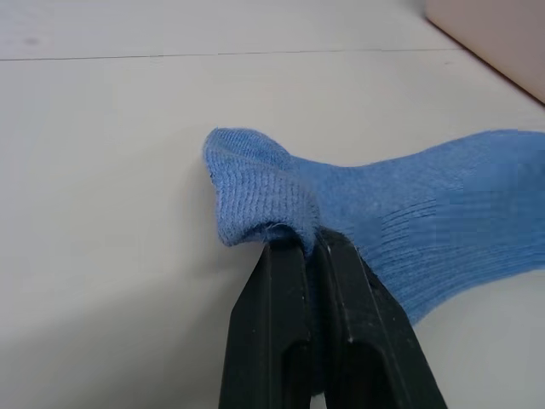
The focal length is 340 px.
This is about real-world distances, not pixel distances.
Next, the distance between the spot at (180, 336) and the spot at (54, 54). ~14.9 cm.
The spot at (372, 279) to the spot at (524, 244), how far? ~10.1 cm.
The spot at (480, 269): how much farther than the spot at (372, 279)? ~5.0 cm.
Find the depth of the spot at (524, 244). ~13.2 cm.
